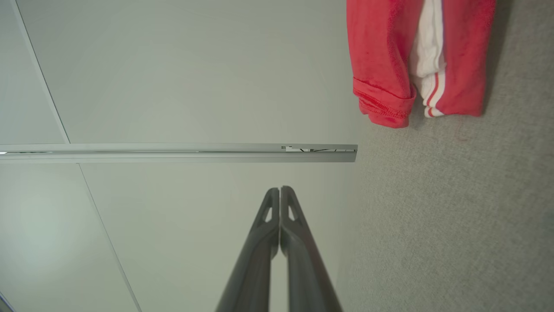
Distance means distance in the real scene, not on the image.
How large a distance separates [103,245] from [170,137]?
611mm

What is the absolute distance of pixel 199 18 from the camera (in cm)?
57.7

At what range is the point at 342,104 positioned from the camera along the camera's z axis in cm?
67.2

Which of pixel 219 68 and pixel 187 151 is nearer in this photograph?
pixel 219 68

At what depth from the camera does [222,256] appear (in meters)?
0.93

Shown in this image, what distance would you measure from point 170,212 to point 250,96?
54.4 centimetres

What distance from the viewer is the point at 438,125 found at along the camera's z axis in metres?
0.18

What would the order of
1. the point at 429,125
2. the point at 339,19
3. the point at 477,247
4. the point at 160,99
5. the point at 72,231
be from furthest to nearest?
1. the point at 72,231
2. the point at 160,99
3. the point at 339,19
4. the point at 429,125
5. the point at 477,247

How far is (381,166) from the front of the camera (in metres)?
0.28

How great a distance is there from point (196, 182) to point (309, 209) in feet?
1.43

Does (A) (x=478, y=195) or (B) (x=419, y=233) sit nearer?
(A) (x=478, y=195)

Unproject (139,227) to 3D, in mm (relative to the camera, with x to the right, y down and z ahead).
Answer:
(-561, 224, 868)

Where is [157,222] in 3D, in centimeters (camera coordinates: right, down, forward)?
(-48.2, 20.1, 86.0)

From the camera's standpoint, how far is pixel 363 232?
33.5 centimetres

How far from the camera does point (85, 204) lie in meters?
0.82

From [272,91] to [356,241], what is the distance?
0.49m

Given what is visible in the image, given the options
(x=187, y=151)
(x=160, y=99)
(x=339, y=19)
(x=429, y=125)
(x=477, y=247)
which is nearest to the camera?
(x=477, y=247)

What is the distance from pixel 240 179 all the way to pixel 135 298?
88.2 cm

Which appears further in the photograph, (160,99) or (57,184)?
(57,184)

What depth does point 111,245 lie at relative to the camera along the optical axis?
0.90 metres

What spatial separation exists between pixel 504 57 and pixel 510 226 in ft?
0.34

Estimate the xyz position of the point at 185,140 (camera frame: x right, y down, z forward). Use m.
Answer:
(-0.310, -0.110, 0.723)

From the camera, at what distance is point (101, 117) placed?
688mm
